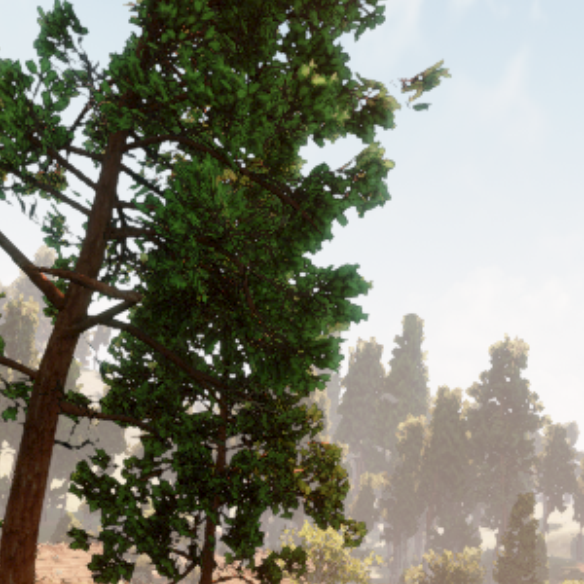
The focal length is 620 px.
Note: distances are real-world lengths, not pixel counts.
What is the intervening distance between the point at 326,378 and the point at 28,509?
25.2 ft

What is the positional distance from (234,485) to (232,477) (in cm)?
140

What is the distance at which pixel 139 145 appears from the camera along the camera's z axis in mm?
18024

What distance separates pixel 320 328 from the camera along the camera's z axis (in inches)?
654

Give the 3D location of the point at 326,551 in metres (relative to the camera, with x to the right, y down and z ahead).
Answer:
(4.25, 32.67, 73.13)

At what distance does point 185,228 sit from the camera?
12.9 m

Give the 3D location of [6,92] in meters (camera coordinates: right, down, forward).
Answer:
(-6.57, -4.39, 15.81)

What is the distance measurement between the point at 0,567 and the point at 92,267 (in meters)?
7.60

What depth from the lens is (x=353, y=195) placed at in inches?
572

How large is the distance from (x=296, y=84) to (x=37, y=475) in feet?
35.2

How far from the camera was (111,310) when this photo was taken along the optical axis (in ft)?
50.5

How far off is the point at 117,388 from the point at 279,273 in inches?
287

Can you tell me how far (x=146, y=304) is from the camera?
22525 mm

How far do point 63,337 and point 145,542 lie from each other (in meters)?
7.84

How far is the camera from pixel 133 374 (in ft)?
76.6

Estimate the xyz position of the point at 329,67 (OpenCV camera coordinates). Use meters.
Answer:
(1.07, -5.81, 18.13)

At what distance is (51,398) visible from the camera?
49.5 feet

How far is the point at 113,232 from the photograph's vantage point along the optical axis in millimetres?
17943
